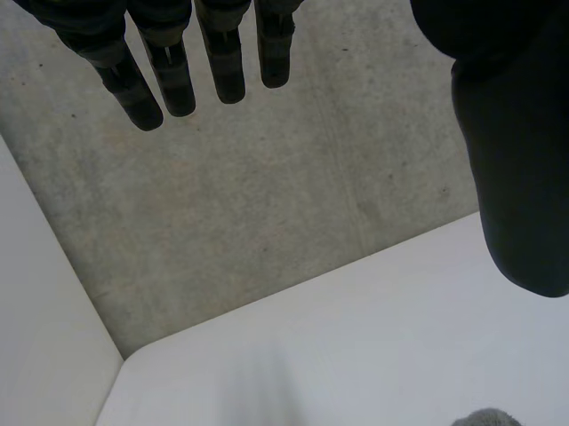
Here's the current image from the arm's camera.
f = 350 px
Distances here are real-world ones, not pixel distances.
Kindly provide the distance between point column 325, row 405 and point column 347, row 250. Straight line: 15.0 inches.
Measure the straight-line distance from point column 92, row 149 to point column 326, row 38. Roughly 19.2 inches in a straight line.
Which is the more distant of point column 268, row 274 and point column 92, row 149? Point column 268, row 274 is deeper.
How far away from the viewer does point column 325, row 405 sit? That's 17.2 inches.
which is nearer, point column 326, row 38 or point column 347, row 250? Point column 326, row 38 is closer.
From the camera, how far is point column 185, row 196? Depth: 27.0 inches.
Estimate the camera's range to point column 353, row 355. I'd estimate 19.8 inches.
